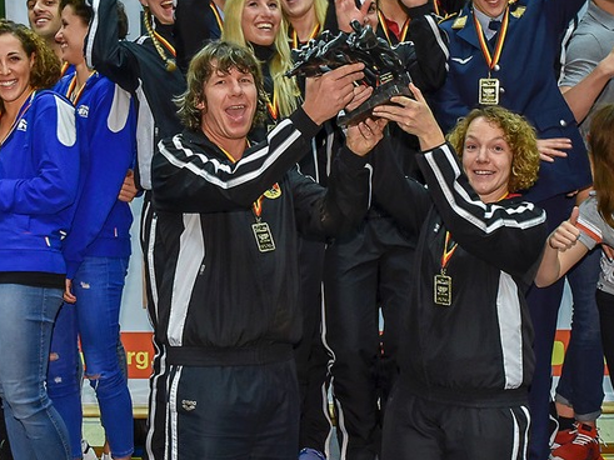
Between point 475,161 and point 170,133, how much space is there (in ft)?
3.41

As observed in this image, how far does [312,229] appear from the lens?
3.15 metres

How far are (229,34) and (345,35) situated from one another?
3.19 feet

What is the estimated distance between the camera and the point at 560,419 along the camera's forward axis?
16.0ft

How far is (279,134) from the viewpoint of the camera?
9.58 ft

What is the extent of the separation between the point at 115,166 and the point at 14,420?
85 cm

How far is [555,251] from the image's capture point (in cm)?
320

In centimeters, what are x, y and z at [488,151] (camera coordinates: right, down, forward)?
(46, -20, 302)

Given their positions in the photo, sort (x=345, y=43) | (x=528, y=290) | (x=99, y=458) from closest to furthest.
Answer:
(x=345, y=43)
(x=528, y=290)
(x=99, y=458)

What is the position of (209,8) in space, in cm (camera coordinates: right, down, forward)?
(-30, -69, 370)

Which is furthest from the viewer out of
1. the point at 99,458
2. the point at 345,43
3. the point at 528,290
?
the point at 99,458

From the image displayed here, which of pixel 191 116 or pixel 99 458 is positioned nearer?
pixel 191 116

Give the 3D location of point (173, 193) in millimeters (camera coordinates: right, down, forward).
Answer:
(-327, -90, 2931)

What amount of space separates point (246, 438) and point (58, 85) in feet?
5.02

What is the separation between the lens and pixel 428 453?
302 centimetres

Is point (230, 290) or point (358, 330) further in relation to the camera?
point (358, 330)

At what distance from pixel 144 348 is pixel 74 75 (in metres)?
2.85

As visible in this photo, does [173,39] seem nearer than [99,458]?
Yes

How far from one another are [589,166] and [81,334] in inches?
66.0

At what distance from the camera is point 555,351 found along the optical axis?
6.97m

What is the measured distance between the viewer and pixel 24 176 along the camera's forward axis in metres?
3.51

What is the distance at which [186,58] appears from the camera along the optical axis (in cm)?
366

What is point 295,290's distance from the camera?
10.0 feet
